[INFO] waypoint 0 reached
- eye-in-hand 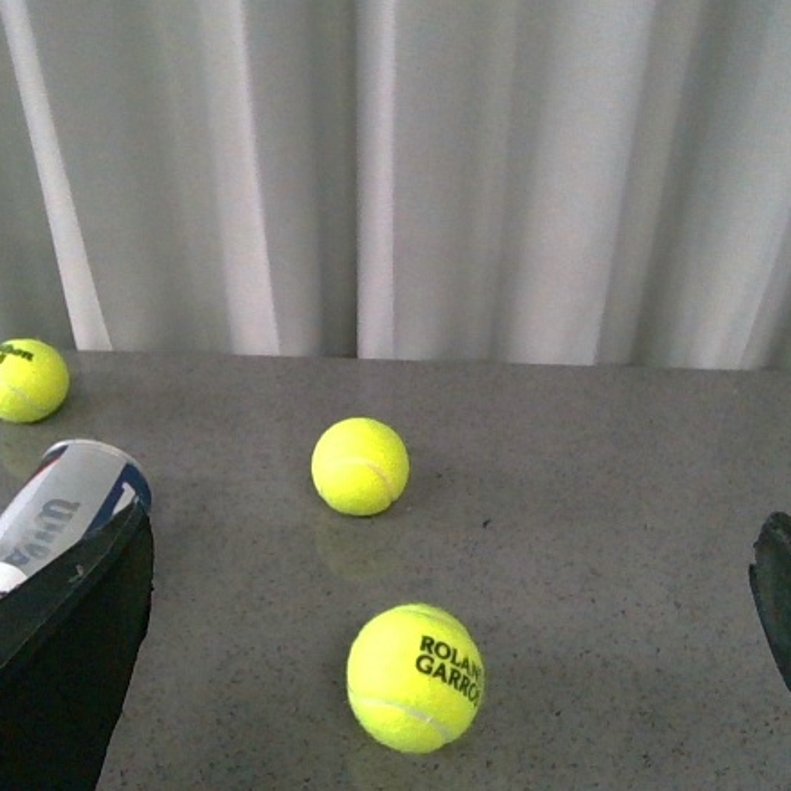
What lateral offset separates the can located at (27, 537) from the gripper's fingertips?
19.1 cm left
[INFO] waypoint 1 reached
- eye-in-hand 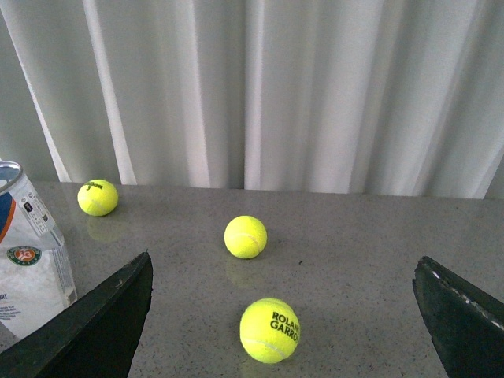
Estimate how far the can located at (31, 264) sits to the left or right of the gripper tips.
22.7 cm left
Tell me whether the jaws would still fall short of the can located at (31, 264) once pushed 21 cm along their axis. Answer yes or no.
no
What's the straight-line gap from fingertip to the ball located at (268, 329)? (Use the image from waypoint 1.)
26.4 cm
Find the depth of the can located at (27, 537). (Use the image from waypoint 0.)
36.7 cm
